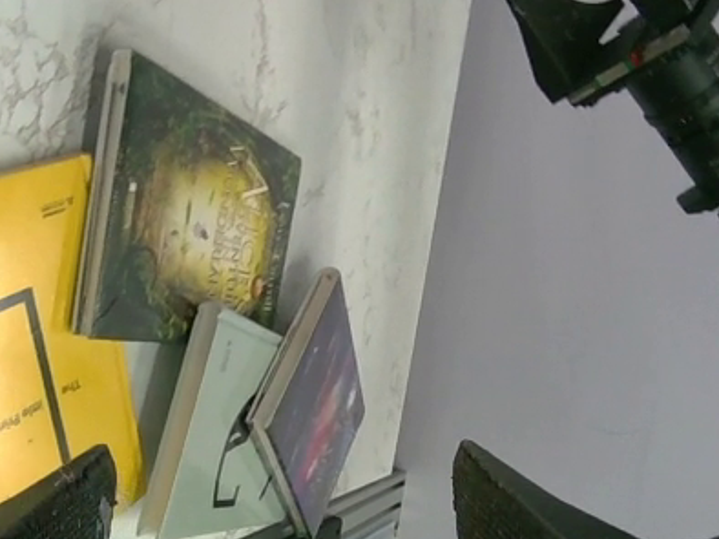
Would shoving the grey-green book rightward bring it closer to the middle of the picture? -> Yes.
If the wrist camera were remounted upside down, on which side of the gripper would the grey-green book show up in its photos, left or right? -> Right.
